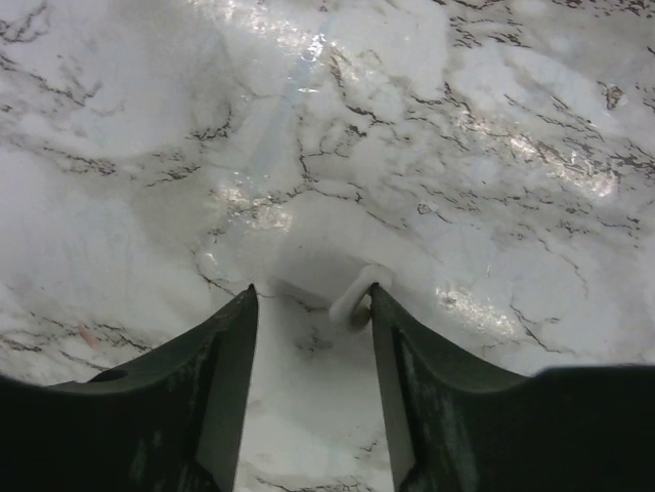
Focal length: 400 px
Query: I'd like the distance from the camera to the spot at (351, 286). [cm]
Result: 16.0 cm
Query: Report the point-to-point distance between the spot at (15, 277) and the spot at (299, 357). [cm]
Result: 13.5 cm
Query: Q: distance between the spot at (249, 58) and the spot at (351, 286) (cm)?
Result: 9.2 cm
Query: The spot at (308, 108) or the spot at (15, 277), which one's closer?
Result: the spot at (308, 108)
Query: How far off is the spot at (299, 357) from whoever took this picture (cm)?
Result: 17.3 cm
